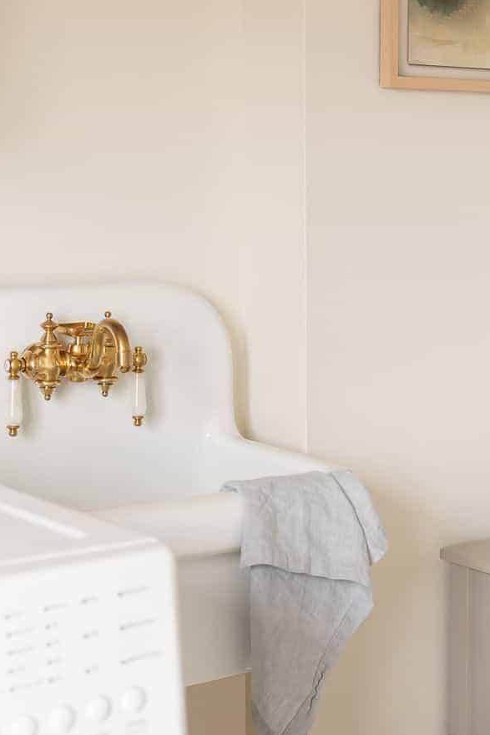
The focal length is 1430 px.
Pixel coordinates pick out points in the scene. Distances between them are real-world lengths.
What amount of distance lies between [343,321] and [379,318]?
0.06m

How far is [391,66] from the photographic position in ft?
6.47

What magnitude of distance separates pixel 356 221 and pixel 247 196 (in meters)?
0.18

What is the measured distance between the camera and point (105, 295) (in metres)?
1.91

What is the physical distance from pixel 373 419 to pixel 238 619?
1.63 ft

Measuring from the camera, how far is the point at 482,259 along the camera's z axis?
6.91 ft

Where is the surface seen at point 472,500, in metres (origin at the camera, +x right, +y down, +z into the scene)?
(0.34, 0.20, 2.12)

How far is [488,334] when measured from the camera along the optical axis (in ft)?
6.96

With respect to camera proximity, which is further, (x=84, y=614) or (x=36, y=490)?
(x=36, y=490)

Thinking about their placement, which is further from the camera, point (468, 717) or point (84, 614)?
point (468, 717)

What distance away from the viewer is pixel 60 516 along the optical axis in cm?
126

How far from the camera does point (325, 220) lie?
1955 mm

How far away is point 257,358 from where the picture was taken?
205 cm

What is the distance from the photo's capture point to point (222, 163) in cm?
207

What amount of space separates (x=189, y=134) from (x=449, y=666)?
0.86 m

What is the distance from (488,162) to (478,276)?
17 centimetres

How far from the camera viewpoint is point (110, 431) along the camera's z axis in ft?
6.30

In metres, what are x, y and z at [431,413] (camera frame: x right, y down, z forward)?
(0.27, 0.07, 2.07)

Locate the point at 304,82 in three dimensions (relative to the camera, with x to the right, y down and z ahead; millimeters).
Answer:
(80, -376, 1926)

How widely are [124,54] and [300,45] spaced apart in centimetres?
24
